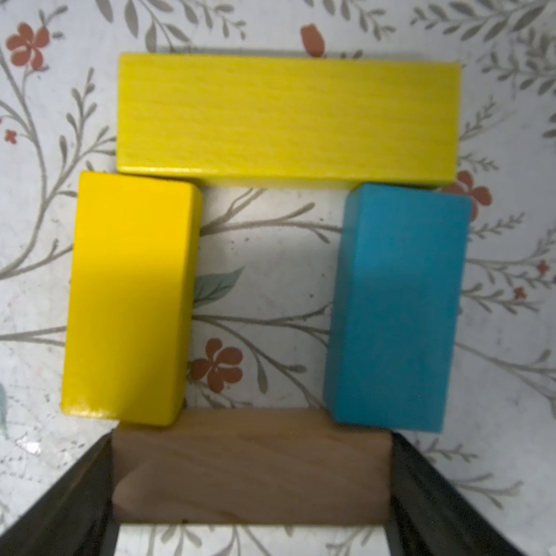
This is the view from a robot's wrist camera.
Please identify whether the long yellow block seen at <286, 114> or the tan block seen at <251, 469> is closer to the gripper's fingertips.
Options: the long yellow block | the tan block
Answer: the tan block
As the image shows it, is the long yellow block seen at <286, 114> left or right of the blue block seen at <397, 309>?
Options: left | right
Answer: left
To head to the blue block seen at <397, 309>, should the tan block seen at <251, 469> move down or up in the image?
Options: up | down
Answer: up
